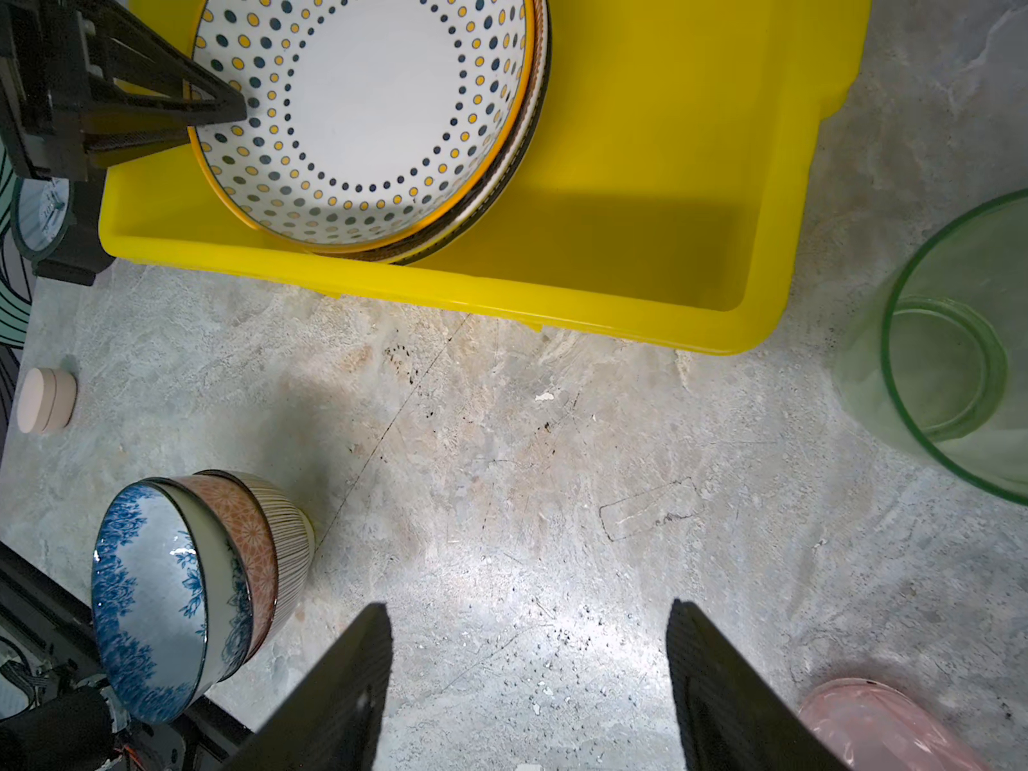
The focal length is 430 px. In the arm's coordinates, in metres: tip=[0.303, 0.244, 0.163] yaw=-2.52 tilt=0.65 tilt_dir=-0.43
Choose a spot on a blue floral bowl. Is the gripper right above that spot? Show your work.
Blue floral bowl: at (169, 587)
Where the gripper would land: (622, 501)
Error right in the image ≈ -0.281 m
Error up in the image ≈ -0.058 m
Image right, in the arm's axes = (cos(yaw), sin(yaw)) = (cos(-2.52), sin(-2.52)) = (-0.813, -0.582)
Image up, in the arm's axes = (-sin(yaw), cos(yaw)) = (0.582, -0.813)
Move = error right × image right + error up × image up = -0.281 × (-0.813, -0.582) + (-0.058) × (0.582, -0.813) = (0.195, 0.211) m
Target = tip + move = (0.303, 0.244) + (0.195, 0.211) = (0.498, 0.455) m
Length of the move = √(0.195² + 0.211²) = 0.287 m
Lined up (within 0.02 m)? 0.287 ≥ 0.02, so no
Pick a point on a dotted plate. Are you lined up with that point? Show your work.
Dotted plate: at (383, 89)
Where the gripper would land: (622, 501)
Error right in the image ≈ -0.133 m
Error up in the image ≈ 0.232 m
Image right, in the arm's axes = (cos(yaw), sin(yaw)) = (cos(-2.52), sin(-2.52)) = (-0.813, -0.582)
Image up, in the arm's axes = (-sin(yaw), cos(yaw)) = (0.582, -0.813)
Move = error right × image right + error up × image up = -0.133 × (-0.813, -0.582) + 0.232 × (0.582, -0.813) = (0.243, -0.111) m
Target = tip + move = (0.303, 0.244) + (0.243, -0.111) = (0.546, 0.133) m
Length of the move = √(0.243² + (-0.111)²) = 0.267 m
Lined up (within 0.02 m)? 0.267 ≥ 0.02, so no
